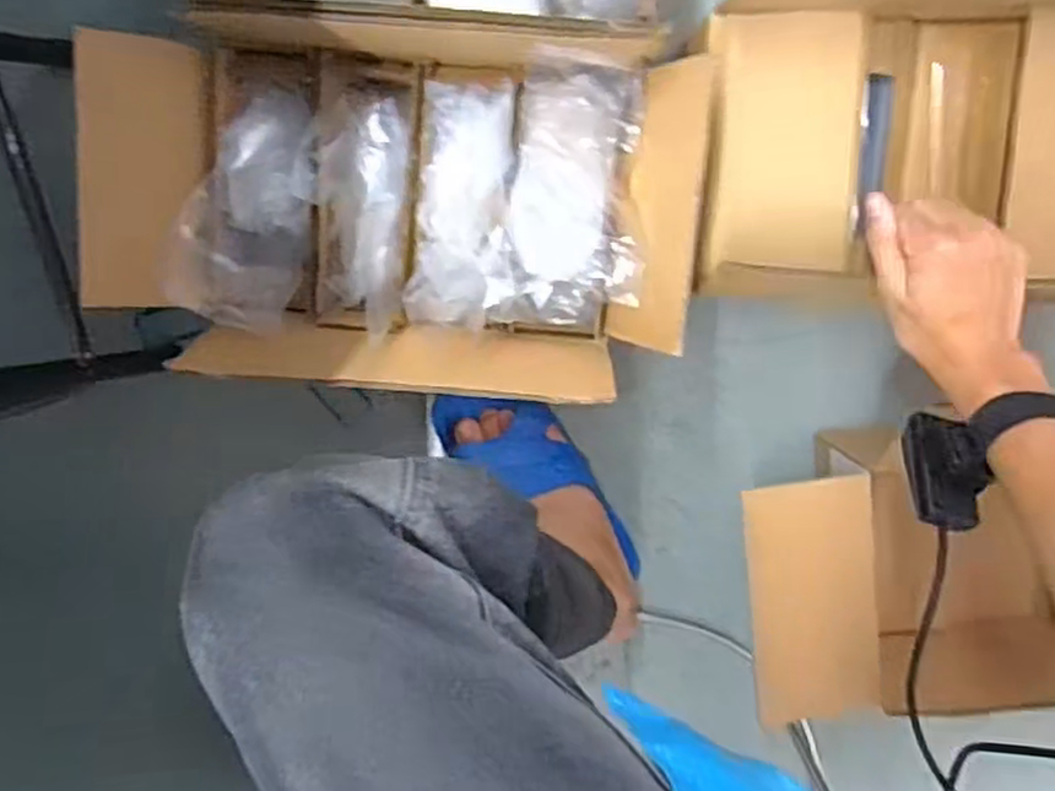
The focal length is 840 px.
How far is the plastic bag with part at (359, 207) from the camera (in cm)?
62.5
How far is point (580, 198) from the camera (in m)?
0.573
